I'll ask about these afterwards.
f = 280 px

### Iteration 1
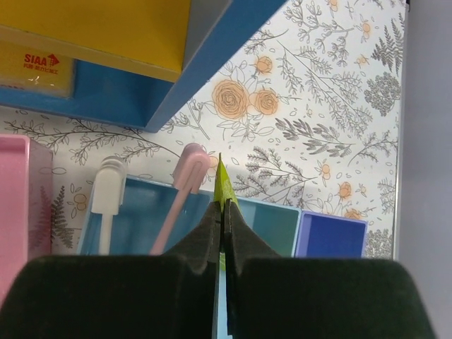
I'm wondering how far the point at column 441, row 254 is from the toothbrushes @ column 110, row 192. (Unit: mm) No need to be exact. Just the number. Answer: 405

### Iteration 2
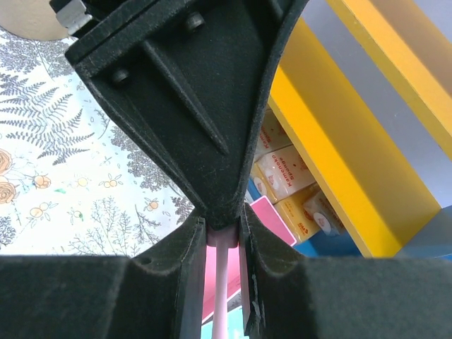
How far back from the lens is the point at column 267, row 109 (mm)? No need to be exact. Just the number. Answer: 460
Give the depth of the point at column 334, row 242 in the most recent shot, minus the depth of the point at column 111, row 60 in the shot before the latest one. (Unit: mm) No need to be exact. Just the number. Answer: 359
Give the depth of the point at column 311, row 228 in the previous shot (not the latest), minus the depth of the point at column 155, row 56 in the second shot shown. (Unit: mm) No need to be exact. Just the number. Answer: 213
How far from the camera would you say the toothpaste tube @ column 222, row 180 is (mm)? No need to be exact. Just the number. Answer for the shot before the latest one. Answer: 146
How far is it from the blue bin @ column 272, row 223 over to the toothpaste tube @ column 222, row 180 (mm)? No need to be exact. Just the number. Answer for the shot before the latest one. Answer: 115
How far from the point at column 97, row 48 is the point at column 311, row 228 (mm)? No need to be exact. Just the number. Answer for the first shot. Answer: 265
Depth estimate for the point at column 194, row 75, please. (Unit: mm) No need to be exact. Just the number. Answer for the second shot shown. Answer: 95
